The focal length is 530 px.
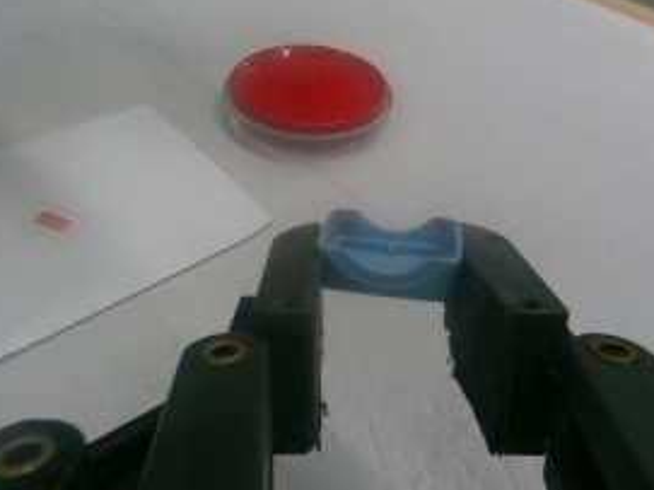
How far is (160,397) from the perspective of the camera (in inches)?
5.97

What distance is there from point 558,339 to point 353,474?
9.1 cm

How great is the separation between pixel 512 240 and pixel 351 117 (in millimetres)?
87

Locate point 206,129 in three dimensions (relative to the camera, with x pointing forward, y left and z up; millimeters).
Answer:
(243, 56, 54)

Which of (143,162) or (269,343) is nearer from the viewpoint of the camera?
(269,343)

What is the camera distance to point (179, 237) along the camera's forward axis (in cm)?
19.5

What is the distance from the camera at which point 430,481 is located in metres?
0.139

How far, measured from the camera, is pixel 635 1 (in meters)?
1.466

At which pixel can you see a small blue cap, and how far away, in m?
(389, 249), 0.085 m

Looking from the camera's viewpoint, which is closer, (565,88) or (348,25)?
(565,88)

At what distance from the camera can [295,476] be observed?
13.8 centimetres

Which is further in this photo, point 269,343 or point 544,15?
point 544,15

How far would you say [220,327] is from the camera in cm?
16.9

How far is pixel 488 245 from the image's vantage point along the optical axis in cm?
8.5

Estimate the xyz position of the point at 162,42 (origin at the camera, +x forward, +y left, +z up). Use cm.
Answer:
(29.9, 9.3, 11.6)

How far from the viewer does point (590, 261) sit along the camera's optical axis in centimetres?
19.9

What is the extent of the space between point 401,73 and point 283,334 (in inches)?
10.02

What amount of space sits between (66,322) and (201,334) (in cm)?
4.2
